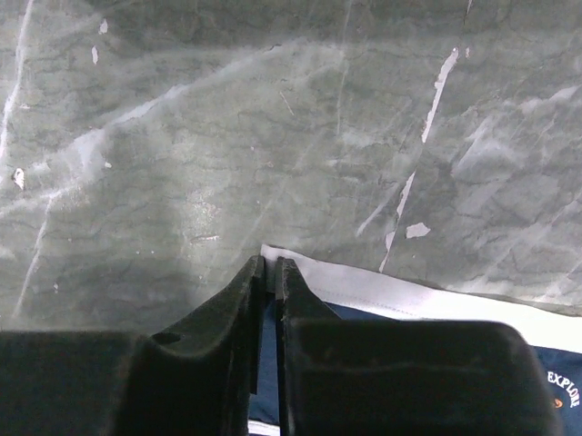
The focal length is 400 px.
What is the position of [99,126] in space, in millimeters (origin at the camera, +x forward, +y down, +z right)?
(130, -30, -64)

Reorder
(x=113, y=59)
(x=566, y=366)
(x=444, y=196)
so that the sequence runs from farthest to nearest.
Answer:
(x=566, y=366)
(x=444, y=196)
(x=113, y=59)

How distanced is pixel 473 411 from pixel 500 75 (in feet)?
0.42

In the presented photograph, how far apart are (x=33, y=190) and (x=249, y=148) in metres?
0.08

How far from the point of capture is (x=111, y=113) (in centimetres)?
12.9

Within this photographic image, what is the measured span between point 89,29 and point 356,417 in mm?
133

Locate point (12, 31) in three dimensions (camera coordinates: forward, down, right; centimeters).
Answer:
(11.8, -5.7, -8.5)

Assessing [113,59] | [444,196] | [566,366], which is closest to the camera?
[113,59]

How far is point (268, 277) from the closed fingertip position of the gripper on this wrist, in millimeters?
7

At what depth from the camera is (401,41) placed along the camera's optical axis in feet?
0.40

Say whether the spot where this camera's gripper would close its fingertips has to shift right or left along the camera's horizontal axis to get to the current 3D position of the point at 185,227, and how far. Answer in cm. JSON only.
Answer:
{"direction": "left", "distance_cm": 3.2}

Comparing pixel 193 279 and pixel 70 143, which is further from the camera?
pixel 193 279

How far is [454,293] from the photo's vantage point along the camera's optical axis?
0.16 metres

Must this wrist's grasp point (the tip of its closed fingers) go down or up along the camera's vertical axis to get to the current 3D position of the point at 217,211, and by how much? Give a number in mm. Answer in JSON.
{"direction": "up", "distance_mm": 20}

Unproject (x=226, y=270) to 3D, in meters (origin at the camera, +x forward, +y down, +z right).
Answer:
(0.153, 0.020, -0.025)

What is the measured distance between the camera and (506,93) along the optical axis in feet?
0.43

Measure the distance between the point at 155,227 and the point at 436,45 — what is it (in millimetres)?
114

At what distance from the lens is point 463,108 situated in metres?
0.13

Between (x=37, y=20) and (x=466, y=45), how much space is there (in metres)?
0.13

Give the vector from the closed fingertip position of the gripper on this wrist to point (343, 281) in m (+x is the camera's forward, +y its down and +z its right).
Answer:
(0.007, 0.007, 0.027)

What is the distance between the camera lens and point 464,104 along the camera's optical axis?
5.15 inches

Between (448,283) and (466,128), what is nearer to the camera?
(466,128)

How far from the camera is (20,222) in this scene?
5.63 inches

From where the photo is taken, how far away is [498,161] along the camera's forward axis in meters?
0.14

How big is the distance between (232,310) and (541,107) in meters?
0.12

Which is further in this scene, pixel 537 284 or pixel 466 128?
pixel 537 284

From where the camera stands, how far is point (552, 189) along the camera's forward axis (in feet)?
0.47
